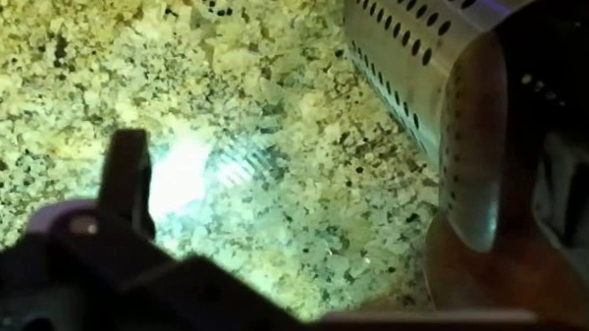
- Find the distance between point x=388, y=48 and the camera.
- 38 centimeters
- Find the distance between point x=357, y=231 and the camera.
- 56 centimeters
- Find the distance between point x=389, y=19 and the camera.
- 39 centimeters
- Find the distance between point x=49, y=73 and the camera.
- 46 centimeters
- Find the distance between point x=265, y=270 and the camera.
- 56 centimeters
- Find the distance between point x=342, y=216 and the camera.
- 55 centimeters
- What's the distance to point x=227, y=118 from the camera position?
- 50 centimeters
